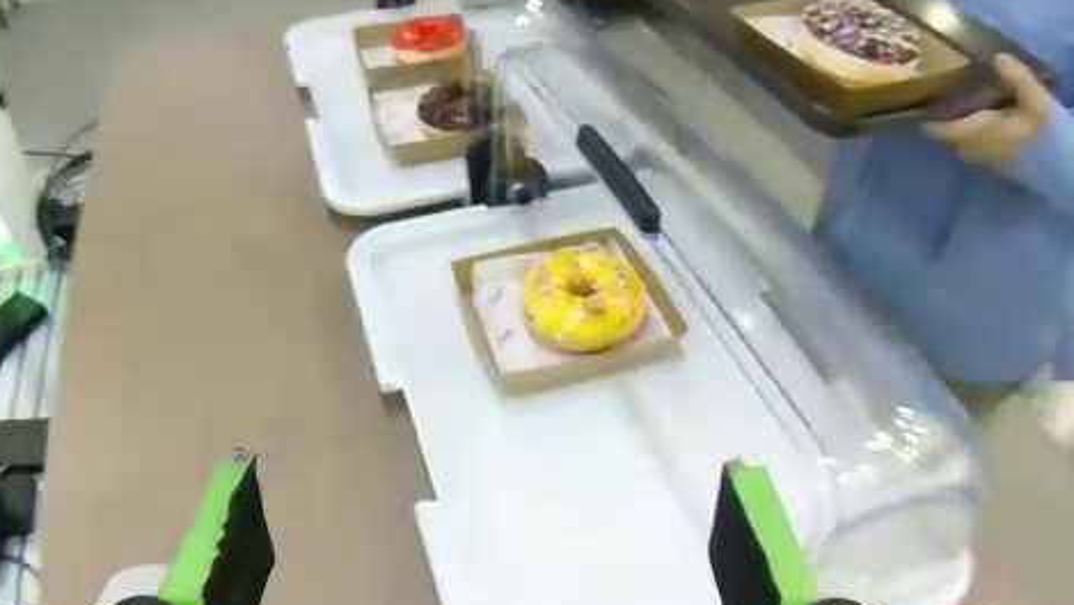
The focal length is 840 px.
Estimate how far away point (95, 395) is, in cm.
60.5
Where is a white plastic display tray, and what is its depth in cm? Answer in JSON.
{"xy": [566, 525], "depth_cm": 48.5}
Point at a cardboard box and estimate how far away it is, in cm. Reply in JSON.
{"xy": [662, 335], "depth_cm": 58.9}
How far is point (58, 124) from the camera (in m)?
2.663
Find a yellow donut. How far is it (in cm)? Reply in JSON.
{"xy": [585, 301], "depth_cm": 59.7}
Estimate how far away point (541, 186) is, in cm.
69.7
